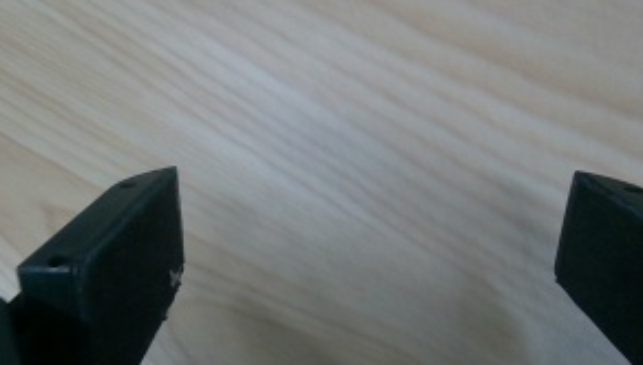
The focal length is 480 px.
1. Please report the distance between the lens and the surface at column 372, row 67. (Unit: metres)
Somewhere near 0.152 metres.
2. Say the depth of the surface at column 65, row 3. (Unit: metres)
Somewhere near 0.170 metres.
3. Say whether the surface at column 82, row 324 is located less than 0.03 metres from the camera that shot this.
no
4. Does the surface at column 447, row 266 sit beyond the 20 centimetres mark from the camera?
no
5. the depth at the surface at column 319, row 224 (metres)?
About 0.131 metres.
